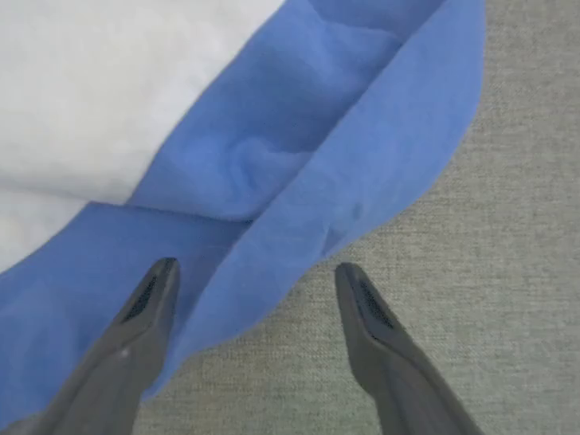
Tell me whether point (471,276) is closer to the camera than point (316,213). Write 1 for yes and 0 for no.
0
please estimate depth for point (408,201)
5.2 inches
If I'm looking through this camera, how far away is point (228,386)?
4.9 inches
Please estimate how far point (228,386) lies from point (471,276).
3.4 inches
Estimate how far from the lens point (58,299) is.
4.5 inches
